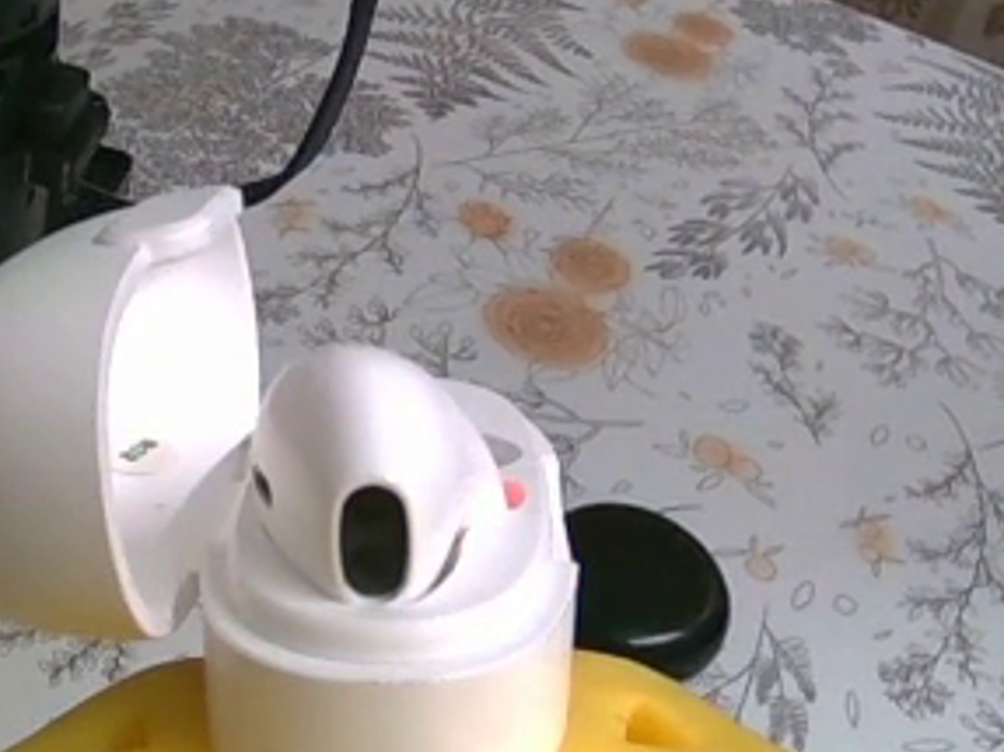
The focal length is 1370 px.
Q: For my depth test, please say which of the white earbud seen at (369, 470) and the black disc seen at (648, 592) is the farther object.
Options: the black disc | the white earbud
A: the black disc
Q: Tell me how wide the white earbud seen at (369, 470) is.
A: 0.5 in
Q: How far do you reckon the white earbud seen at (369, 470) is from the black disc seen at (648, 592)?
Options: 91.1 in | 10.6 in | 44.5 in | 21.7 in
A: 10.6 in
